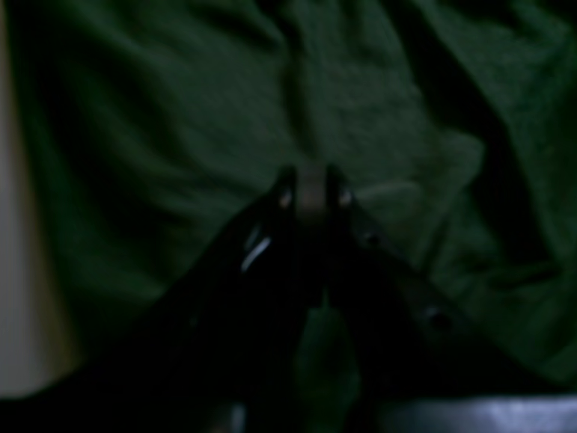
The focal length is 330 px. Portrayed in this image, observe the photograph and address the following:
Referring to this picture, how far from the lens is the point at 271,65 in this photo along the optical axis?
0.447ft

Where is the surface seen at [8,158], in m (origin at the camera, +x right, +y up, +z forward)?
(-0.094, 0.019, 0.115)

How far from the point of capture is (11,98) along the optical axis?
117 millimetres

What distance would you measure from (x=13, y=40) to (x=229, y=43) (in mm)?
74

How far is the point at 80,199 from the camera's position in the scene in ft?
0.39

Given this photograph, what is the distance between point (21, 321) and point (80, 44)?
9.7 cm

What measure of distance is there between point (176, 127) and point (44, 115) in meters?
0.04

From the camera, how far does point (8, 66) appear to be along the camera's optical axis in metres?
0.12

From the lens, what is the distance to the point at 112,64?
124 millimetres

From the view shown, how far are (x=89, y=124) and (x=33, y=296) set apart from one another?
6.0 centimetres

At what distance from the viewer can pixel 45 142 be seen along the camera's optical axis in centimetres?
11.8

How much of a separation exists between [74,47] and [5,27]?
2.4 cm

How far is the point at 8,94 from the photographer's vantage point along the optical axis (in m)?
0.12

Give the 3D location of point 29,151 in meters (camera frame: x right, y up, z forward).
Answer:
(-0.088, 0.022, 0.116)

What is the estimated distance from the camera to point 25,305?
0.11 meters

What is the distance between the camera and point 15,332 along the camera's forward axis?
10.8 cm

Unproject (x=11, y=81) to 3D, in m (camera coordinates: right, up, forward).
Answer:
(-0.095, 0.047, 0.118)

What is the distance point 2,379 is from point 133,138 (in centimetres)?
8.7
